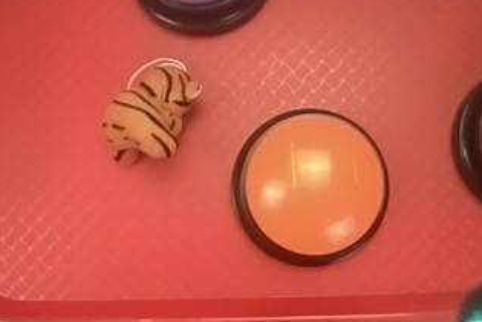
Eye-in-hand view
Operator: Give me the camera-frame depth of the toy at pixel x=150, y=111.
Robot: about 27.0 centimeters
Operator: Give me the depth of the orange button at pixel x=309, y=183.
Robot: about 27.1 centimeters
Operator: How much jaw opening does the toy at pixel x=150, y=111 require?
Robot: about 3.9 centimeters
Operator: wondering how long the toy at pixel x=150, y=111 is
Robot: about 6.4 centimeters
